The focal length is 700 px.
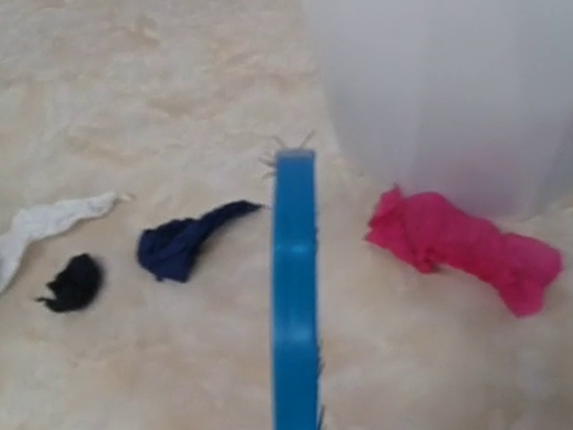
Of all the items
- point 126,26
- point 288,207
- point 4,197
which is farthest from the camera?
point 126,26

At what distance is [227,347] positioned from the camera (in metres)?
0.340

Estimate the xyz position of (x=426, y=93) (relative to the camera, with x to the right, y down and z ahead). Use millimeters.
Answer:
(59, -51, 290)

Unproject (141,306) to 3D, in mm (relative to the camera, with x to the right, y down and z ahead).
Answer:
(-76, 48, 363)

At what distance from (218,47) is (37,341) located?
0.246 m

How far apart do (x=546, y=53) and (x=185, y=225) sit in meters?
0.211

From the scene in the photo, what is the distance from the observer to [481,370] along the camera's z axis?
1.023 feet

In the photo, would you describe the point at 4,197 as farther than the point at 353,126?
Yes

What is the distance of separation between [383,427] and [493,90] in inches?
6.01

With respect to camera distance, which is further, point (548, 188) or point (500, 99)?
point (548, 188)

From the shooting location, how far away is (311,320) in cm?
11.5

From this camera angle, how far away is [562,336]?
0.315m

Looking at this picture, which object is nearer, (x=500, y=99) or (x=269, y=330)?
(x=500, y=99)

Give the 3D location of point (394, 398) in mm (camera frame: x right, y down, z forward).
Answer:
(49, 83, 310)

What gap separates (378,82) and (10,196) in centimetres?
25.7

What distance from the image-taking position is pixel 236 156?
0.422 m

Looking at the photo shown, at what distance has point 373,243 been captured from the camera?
36.2cm

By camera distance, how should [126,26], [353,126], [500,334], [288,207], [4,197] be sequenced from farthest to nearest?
[126,26] > [4,197] > [353,126] > [500,334] > [288,207]

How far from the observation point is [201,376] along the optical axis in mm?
332

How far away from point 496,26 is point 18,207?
30.9 cm

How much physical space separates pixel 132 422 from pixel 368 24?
0.209 metres

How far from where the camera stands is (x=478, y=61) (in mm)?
267

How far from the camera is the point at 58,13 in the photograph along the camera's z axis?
1.850 ft
